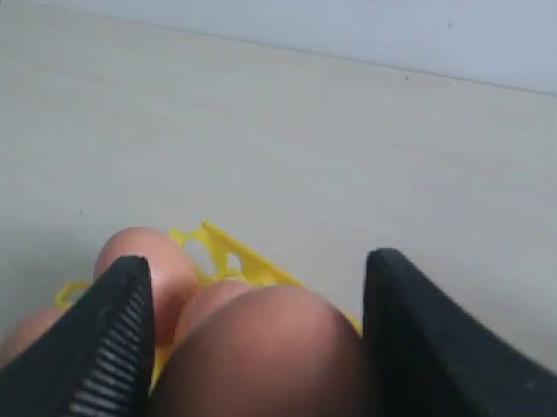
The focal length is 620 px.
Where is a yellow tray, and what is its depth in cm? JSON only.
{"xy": [235, 261], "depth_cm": 31.2}
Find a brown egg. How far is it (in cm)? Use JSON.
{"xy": [271, 377], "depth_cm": 8.9}
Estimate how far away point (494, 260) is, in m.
0.325
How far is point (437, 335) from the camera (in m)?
0.085
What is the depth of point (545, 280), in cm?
31.2
